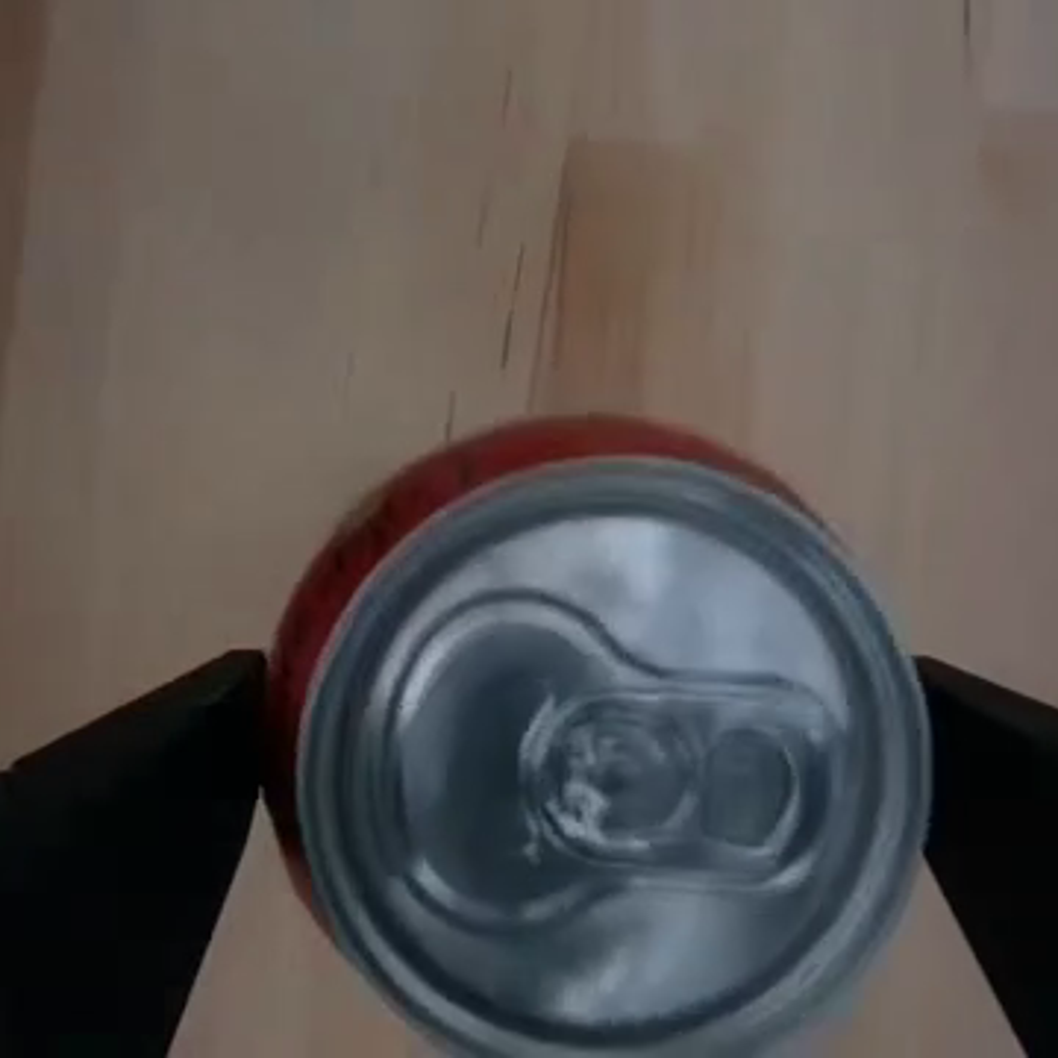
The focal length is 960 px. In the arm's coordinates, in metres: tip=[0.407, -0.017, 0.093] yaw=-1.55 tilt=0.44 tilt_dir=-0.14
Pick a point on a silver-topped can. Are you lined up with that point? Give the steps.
Silver-topped can: at (601, 777)
Spot straight below the gripper: (587, 704)
Error right in the picture ~ -0.004 m
Error up in the picture ~ -0.004 m
Picture right, in the arm's axes = (cos(yaw), sin(yaw)) = (cos(-1.55), sin(-1.55)) = (0.021, -1.000)
Picture up, in the arm's axes = (-sin(yaw), cos(yaw)) = (1.000, 0.021)
Move = error right * picture right + error up * picture up = -0.004 * (0.021, -1.000) + (-0.004) * (1.000, 0.021) = (-0.004, 0.004) m
New position = tip + move = (0.407, -0.017) + (-0.004, 0.004) = (0.403, -0.013) m
Length of the move = sqrt((-0.004)**2 + 0.004**2) = 0.006 m
Lined up (within 0.02 m)? 0.006 < 0.02, so yes
